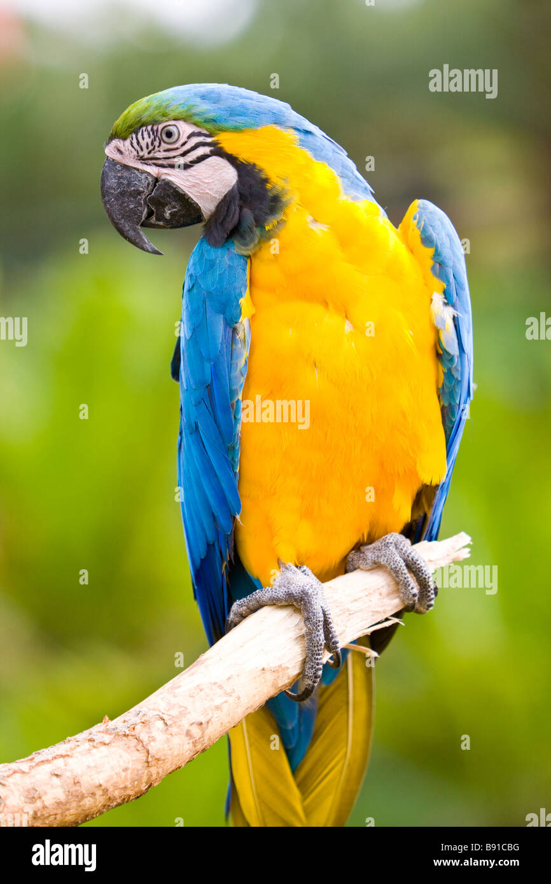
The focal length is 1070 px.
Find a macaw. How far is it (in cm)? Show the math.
Location: (298, 402)
Endpoints: (261, 95), (340, 821)
Size in pixels = √((340 − 261)² + (821 − 95)²) = 730 px
Real size ≈ 54.0 cm
Distance = focal length × real size / size in pixels = 1070 × 54.0 / 730 = 79.2 cm
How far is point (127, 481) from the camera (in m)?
1.009
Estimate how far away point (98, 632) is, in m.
0.996
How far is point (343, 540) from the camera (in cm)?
81.4
